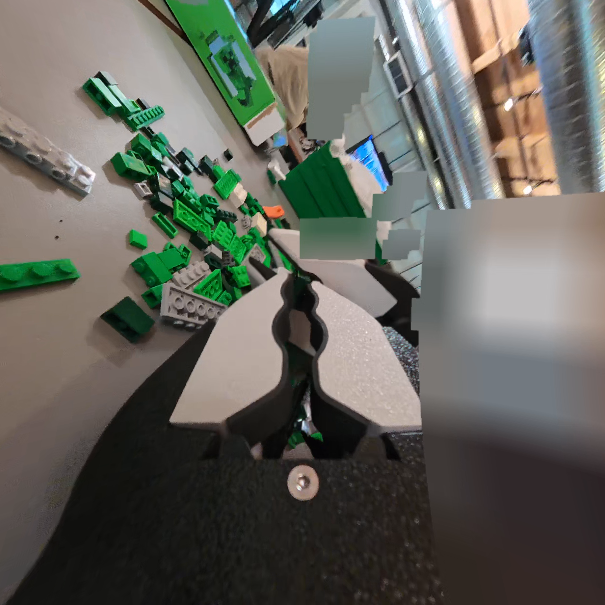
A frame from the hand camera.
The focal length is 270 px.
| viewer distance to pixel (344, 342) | 9 cm |
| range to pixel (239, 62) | 41 cm |
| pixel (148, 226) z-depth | 15 cm |
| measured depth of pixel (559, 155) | 234 cm |
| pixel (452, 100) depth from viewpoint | 396 cm |
